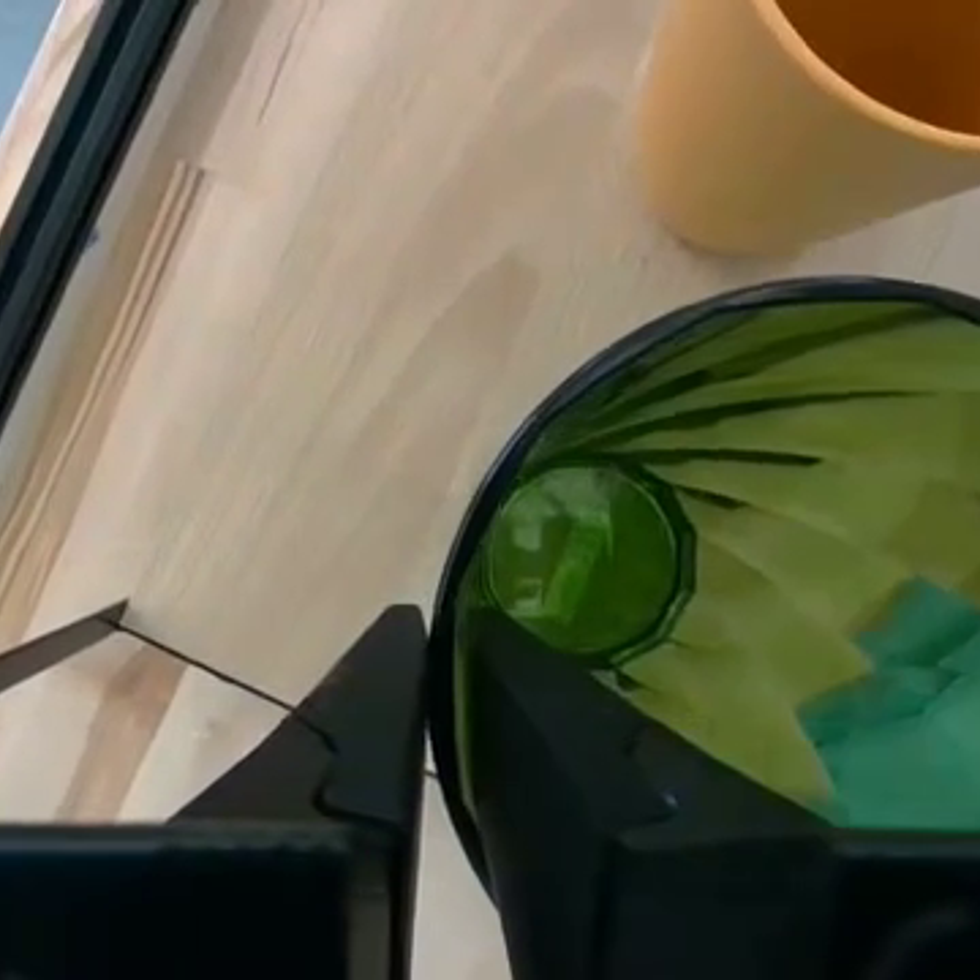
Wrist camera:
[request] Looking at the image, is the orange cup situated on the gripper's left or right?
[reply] right
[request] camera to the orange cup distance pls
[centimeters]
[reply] 13.6 centimetres
